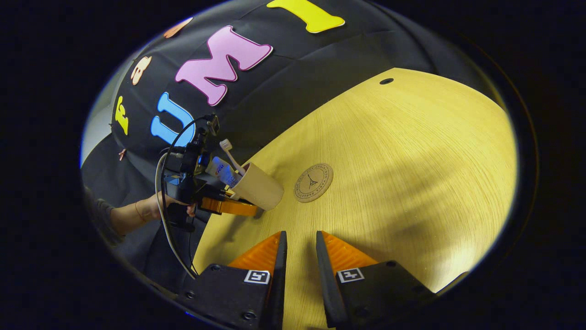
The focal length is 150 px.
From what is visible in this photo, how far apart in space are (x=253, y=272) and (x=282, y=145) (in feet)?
1.58

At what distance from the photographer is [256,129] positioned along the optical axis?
63.3 centimetres

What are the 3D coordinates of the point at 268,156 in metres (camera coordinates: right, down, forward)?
(-0.098, -0.058, 0.561)

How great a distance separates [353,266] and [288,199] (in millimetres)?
211

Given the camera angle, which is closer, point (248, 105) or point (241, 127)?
point (248, 105)

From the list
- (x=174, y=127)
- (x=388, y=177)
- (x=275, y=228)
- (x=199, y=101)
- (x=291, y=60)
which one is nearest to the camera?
(x=388, y=177)

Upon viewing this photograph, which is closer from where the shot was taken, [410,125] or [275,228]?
[410,125]

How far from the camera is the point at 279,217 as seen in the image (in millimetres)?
264

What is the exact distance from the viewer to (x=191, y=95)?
0.45 m

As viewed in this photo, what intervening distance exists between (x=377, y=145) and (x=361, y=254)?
18.6 centimetres

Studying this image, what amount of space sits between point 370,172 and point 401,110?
171 mm

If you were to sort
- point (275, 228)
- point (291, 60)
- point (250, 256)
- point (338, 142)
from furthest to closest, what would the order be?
point (291, 60)
point (338, 142)
point (275, 228)
point (250, 256)

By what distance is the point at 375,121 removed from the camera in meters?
0.25

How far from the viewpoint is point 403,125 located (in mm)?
187

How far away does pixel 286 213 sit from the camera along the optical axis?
25.6cm

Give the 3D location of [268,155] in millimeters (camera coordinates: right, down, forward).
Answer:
(-96, -60, 560)

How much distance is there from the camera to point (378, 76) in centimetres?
38.8

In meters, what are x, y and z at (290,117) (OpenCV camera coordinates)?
(-0.017, -0.251, 0.595)

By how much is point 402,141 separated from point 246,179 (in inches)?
10.84

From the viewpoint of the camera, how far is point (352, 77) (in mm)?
436

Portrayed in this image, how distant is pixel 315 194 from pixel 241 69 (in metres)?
0.55

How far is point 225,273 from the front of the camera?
0.06 metres
